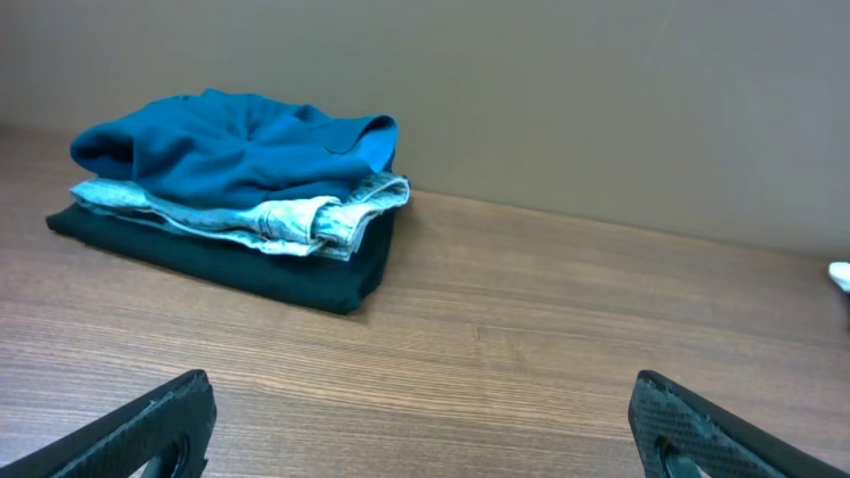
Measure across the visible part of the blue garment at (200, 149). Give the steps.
Actual size: about 28.6 cm
Opposite edges: (71, 149), (393, 149)
Size in pixels = 393 - 71 = 322 px
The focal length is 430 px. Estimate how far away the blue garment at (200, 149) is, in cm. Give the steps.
Distance = focal length * actual size / size in pixels = 430 * 28.6 / 322 = 38.2 cm
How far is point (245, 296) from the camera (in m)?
0.369
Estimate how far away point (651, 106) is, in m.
0.562
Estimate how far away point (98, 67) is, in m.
0.549
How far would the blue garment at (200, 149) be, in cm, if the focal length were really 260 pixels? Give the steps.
Distance = focal length * actual size / size in pixels = 260 * 28.6 / 322 = 23.1 cm
